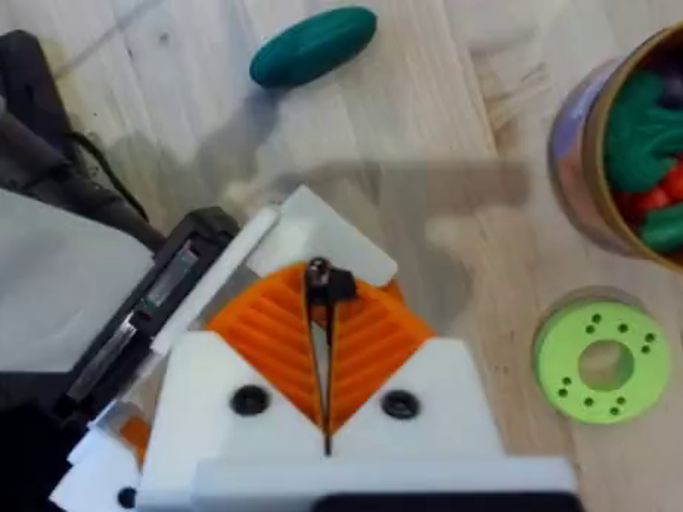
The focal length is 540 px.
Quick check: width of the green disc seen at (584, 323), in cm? 8.9
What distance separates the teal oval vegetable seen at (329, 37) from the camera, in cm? 34.6
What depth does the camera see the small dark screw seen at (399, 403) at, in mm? 138
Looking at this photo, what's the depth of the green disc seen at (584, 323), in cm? 36.8
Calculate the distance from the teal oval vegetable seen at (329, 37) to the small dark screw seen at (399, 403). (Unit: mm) 275
